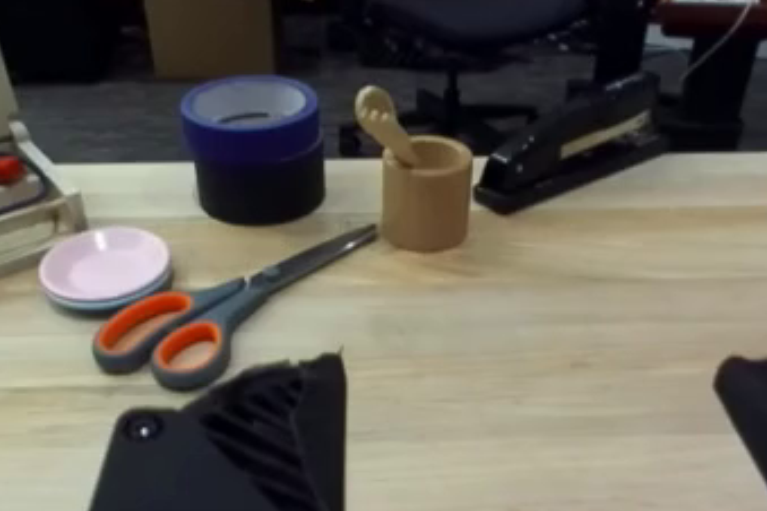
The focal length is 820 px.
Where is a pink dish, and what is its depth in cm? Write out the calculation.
Pixel: (105, 263)
Edge pixels: (41, 263), (168, 263)
Apparent size = 168 - 41 = 127 px
Physical size ≈ 7.9 cm
Distance = focal length · physical size / apparent size = 820 · 7.9 / 127 = 51.0 cm
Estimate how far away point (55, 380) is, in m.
0.45
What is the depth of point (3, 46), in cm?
298.2
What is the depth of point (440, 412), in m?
0.43
